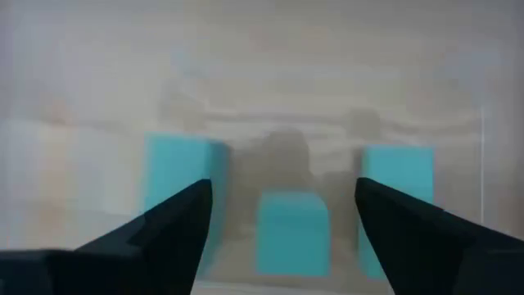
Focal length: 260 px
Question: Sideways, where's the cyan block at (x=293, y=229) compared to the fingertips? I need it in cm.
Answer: Right by 0.3 cm

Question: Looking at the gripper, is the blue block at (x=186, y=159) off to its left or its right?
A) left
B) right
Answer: A

